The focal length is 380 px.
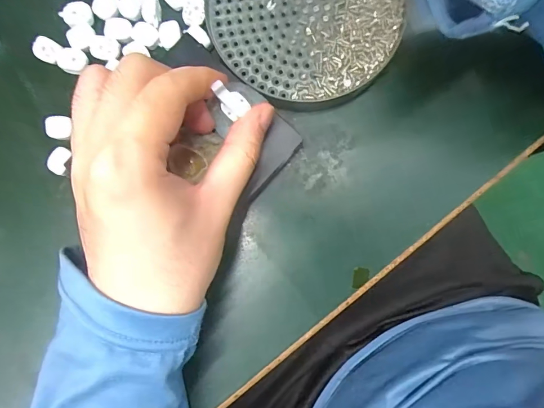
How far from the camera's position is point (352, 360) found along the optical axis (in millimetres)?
380

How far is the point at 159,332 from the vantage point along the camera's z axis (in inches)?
6.66

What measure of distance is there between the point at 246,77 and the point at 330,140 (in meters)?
0.063

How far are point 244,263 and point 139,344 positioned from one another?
0.335 feet

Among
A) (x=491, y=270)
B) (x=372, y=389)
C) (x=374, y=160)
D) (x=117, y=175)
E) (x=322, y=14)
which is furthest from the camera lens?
(x=491, y=270)

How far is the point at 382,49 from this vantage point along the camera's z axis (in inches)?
8.62

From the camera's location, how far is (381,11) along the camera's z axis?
0.219 meters

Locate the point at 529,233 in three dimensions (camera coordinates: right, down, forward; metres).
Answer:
(0.667, 0.075, 0.996)

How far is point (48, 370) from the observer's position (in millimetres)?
196

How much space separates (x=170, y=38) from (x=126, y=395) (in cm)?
19.6

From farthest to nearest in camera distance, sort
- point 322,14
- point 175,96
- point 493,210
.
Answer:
point 493,210
point 322,14
point 175,96

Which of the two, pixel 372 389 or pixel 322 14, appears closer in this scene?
pixel 322 14

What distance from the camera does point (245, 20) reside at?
22.9 centimetres

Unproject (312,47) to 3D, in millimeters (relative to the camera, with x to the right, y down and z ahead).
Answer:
(24, -92, 226)

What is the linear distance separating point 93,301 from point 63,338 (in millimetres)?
31

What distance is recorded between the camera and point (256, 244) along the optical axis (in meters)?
0.266

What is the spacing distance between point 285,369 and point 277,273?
6.39 inches

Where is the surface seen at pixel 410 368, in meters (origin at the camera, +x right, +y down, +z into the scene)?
(0.118, 0.140, 0.327)

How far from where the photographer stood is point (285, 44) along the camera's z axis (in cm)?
22.7

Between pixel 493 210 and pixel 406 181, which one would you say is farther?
pixel 493 210

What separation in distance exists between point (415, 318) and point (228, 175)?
29.6 cm

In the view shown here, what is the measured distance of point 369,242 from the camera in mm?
339

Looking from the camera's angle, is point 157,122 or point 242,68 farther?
point 242,68
